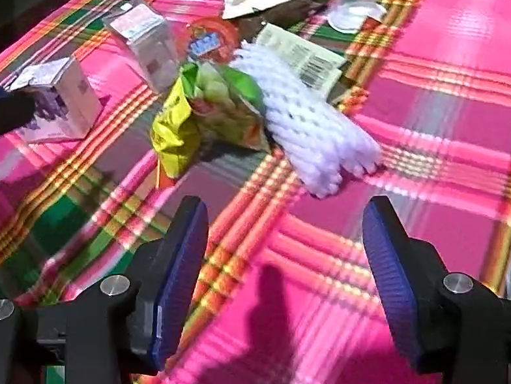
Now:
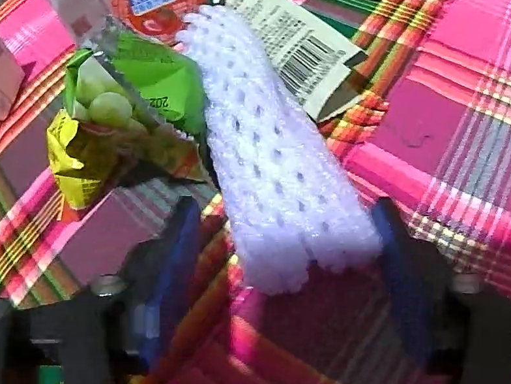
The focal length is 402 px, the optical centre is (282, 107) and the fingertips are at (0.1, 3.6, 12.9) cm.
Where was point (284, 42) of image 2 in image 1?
[298, 63]
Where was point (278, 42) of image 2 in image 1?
[294, 63]
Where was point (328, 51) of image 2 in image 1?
[326, 63]
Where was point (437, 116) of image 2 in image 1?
[401, 95]
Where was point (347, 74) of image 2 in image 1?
[339, 75]
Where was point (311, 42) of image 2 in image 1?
[316, 60]
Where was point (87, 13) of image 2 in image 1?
[157, 57]
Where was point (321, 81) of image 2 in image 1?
[324, 81]
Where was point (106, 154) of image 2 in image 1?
[197, 135]
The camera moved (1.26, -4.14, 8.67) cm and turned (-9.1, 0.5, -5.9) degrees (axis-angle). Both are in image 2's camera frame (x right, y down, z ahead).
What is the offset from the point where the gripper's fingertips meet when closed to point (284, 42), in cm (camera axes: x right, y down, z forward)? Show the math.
Match in image 1: (298, 63)
Lens distortion: small
With the camera's turn undone = (298, 63) rotated by (9.1, -0.5, 5.9) degrees = (303, -1)
Disparity in y = -1 - 42 = -43 px
Pixels from centre = -1 - 107 = -108 px
Depth = (focal length * move down - pixels from centre * move ahead) / disparity = (402 * (-4.14) - (-108) * 8.67) / (-43) = (-1664.28 - (-936.36)) / (-43) = -727.92 / (-43) = 16.9 cm
Right of the camera = (x - centre x) * depth / focal length = (284 - 282) * 16.9 / 402 = 0.1 cm
Down from the camera = (y - centre y) * depth / focal length = (42 - 107) * 16.9 / 402 = -2.7 cm
From the fingertips = (right, down, depth) - fingertips = (0.1, -2.7, 16.9) - (0.1, 3.6, 12.9) = (0.0, -6.3, 4.0) cm
Between the fingers? no
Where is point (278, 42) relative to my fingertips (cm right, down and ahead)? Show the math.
Match in image 1: (294, 63)
Lens distortion: small
With the camera's turn undone = (294, 63) rotated by (9.1, -0.5, 5.9) degrees = (299, -2)
Disparity in y = -2 - 42 = -44 px
Pixels from centre = -2 - 107 = -109 px
Depth = (focal length * move down - pixels from centre * move ahead) / disparity = (402 * (-4.14) - (-109) * 8.67) / (-44) = (-1664.28 - (-945.03)) / (-44) = -719.25 / (-44) = 16.3 cm
Right of the camera = (x - centre x) * depth / focal length = (278 - 282) * 16.3 / 402 = -0.2 cm
Down from the camera = (y - centre y) * depth / focal length = (42 - 107) * 16.3 / 402 = -2.6 cm
From the fingertips = (right, down, depth) - fingertips = (-0.2, -2.6, 16.3) - (0.1, 3.6, 12.9) = (-0.3, -6.2, 3.4) cm
Between the fingers? no
